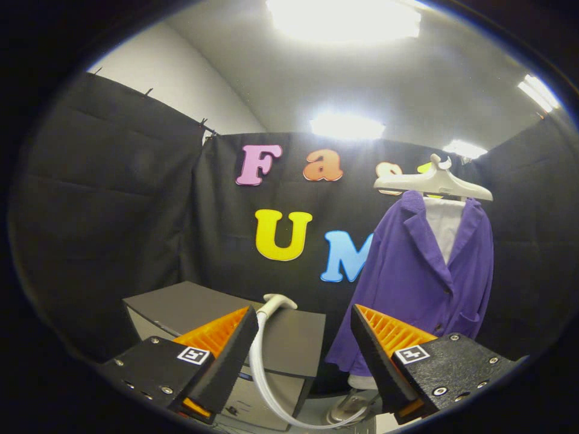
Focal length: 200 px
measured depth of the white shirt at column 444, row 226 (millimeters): 388
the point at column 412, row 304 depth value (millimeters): 360
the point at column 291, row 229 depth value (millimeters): 1060
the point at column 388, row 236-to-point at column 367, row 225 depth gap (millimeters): 561
